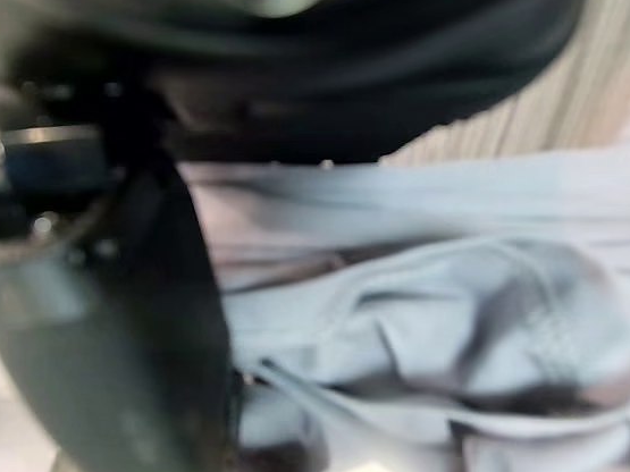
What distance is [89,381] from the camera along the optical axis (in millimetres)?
61

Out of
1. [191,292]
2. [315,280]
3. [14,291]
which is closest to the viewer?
[14,291]

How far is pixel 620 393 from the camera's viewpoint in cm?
10.7

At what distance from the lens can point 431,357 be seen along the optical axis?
10.7 cm

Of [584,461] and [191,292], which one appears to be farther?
[584,461]

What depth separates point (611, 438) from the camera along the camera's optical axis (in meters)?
0.11

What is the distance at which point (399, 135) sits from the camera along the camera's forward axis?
0.10m

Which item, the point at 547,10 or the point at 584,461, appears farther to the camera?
the point at 584,461

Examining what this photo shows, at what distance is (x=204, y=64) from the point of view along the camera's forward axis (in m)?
0.07

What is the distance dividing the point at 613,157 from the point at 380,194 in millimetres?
74

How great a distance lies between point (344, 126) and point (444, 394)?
0.09 m

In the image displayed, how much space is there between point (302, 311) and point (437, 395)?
0.05m

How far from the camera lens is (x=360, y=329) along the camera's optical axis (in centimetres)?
10.0

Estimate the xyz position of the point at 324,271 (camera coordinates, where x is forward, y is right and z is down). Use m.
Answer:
(0.100, 0.003, 0.010)

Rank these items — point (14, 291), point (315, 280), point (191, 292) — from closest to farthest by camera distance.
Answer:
point (14, 291) < point (191, 292) < point (315, 280)

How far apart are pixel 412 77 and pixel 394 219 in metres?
0.04

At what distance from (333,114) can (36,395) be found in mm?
86

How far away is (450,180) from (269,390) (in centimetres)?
8.2

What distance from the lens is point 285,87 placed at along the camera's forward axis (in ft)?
0.25

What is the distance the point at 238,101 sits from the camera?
7.9 cm

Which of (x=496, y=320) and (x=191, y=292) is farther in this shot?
(x=496, y=320)

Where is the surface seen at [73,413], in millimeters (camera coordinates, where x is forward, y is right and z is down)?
(63, -45, 33)

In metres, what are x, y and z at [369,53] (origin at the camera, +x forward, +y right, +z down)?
(0.070, 0.011, -0.037)
